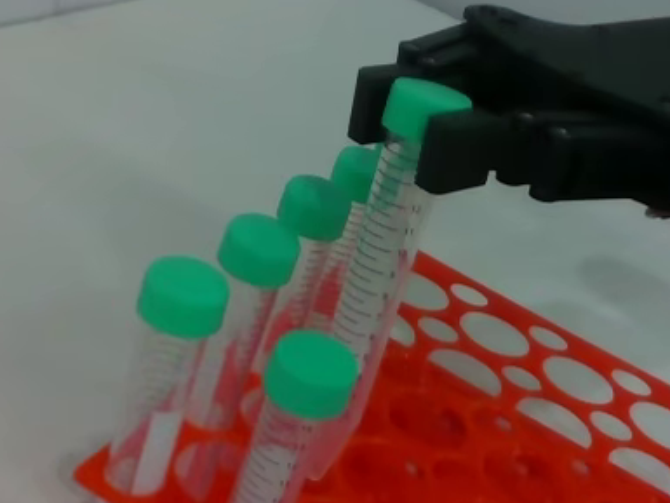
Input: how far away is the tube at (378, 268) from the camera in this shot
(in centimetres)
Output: 29.5 cm
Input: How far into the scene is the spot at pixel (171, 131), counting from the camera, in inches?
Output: 23.0 in
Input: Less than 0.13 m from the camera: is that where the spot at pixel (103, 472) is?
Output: no
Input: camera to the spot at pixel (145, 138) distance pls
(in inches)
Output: 22.3 in
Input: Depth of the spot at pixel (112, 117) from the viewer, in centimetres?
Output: 57.3 cm
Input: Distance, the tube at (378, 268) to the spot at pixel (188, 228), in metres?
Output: 0.226 m
